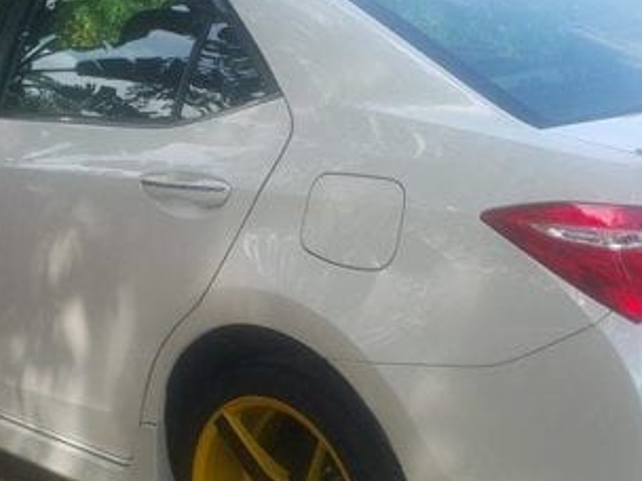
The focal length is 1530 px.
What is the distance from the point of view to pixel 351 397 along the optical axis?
3.13 meters

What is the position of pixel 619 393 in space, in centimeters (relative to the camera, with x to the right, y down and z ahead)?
(53, 27, 274)

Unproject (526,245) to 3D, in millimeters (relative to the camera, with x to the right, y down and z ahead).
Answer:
(383, 10, 2854)

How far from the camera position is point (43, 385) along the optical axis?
12.8 ft

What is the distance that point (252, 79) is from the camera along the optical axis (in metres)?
3.50

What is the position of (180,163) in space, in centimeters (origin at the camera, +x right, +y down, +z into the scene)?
(-32, -18, 351)

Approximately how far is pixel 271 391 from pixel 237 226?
0.37m

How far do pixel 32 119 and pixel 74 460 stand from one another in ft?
2.91

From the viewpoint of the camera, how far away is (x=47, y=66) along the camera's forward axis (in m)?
4.02

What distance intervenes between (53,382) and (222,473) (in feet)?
1.79

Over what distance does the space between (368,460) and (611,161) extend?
0.79 metres

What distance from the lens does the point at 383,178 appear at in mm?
3111

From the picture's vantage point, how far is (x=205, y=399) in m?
3.49

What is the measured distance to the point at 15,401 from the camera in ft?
13.1

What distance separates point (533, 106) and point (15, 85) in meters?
1.54

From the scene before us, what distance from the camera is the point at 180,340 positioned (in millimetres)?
3483

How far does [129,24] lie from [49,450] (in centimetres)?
111

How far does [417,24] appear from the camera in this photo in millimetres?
3431
